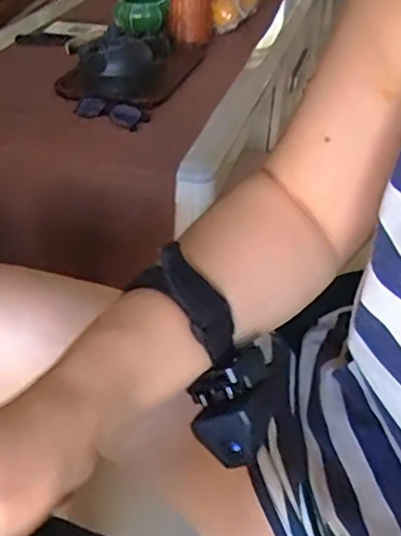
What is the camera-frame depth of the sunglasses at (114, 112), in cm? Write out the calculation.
Edge pixels: (77, 102), (147, 122)
True size parallel to the image plane ≈ 11.4 cm
Apparent size = √((147 - 77)² + (122 - 102)²) = 73 px
Focal length ≈ 590 px
Depth = focal length · true size / apparent size = 590 · 11.4 / 73 = 92.1 cm
